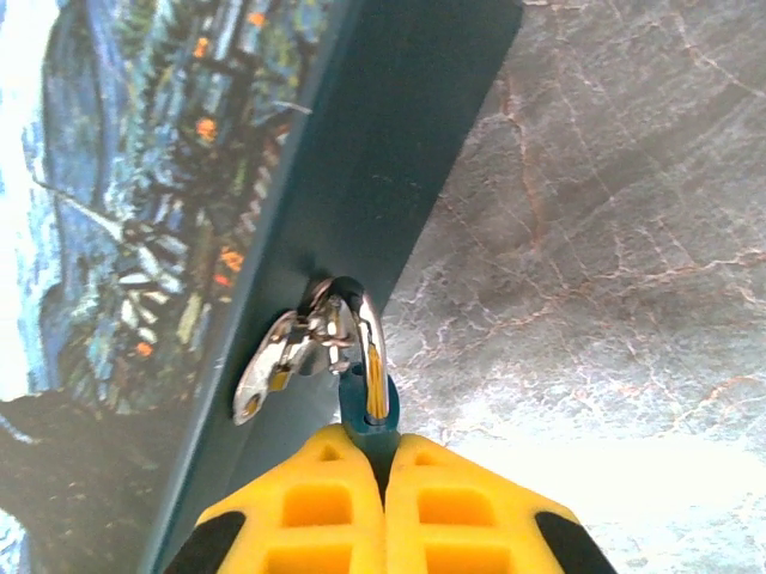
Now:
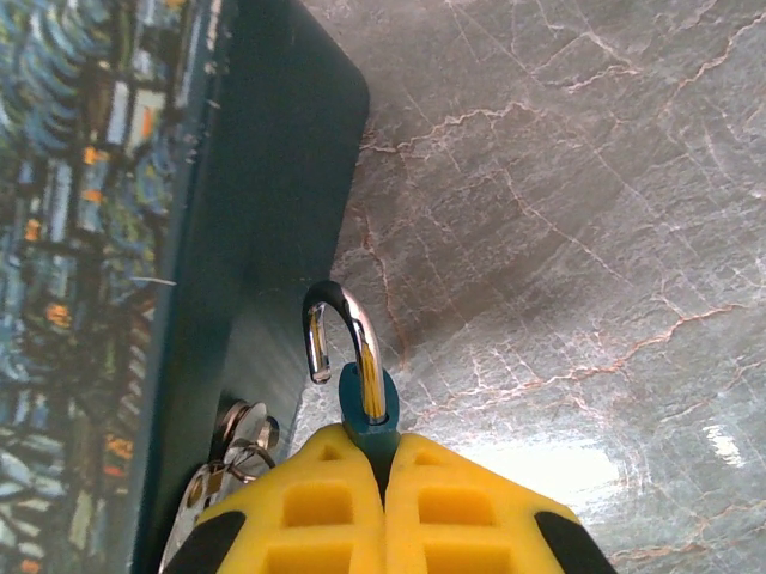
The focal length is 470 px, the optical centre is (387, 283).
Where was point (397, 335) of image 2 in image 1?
[531, 209]
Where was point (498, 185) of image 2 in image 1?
[667, 34]
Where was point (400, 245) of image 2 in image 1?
[543, 109]
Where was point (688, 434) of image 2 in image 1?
out of view
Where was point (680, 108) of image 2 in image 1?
out of view
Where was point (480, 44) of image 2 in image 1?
out of view
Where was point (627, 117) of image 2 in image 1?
out of view
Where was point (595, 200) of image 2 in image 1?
out of view
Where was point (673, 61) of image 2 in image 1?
out of view
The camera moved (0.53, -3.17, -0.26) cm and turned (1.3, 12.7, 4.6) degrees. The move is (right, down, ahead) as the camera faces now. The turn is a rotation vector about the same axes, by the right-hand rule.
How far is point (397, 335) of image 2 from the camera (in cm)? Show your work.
In image 1: (531, 209)
Lens distortion: small
Without the rotation = (531, 209) rotated by (-1.3, -12.7, -4.6) degrees = (417, 216)
Disparity in y = 216 − 335 = -119 px
Pixels from centre = 216 − 283 = -67 px
Depth = (focal length × move down − pixels from centre × move ahead) ÷ disparity = (470 × (-3.17) − (-67) × (-0.26)) ÷ (-119) = (-1489.9 − 17.42) ÷ (-119) = -1507.32 ÷ (-119) = 12.7 cm
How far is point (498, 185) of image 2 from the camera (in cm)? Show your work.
In image 1: (667, 34)
Lens distortion: small
Without the rotation = (667, 34) rotated by (-1.3, -12.7, -4.6) degrees = (521, 54)
Disparity in y = 54 − 185 = -131 px
Pixels from centre = 54 − 283 = -229 px
Depth = (focal length × move down − pixels from centre × move ahead) ÷ disparity = (470 × (-3.17) − (-229) × (-0.26)) ÷ (-131) = (-1489.9 − 59.54) ÷ (-131) = -1549.44 ÷ (-131) = 11.8 cm
